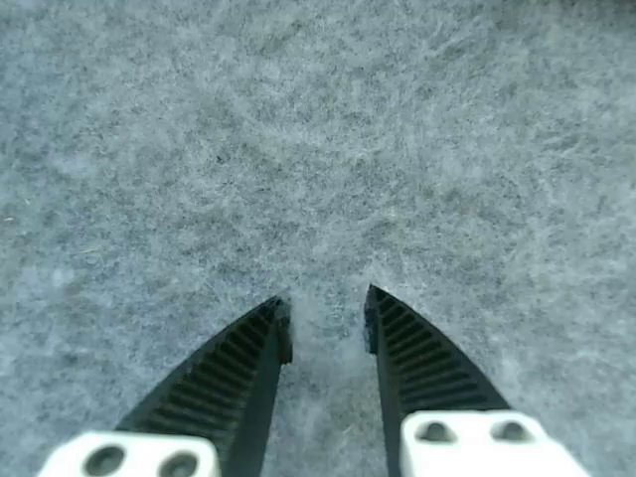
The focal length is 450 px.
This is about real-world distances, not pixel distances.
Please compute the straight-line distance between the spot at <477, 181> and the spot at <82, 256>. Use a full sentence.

The distance of the spot at <477, 181> from the spot at <82, 256> is about 11.8 cm.

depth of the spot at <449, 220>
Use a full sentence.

The photo places the spot at <449, 220> at a depth of 12.9 cm.

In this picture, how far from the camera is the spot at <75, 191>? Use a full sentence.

The estimated depth of the spot at <75, 191> from the camera is 13.6 cm.

